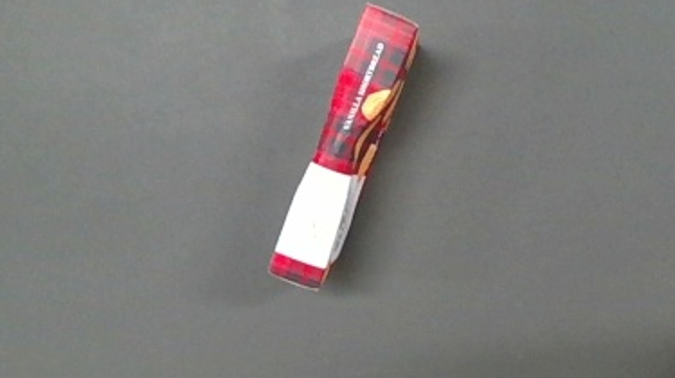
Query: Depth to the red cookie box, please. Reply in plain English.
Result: Roughly 505 mm.
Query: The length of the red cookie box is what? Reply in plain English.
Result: Maybe 208 mm.
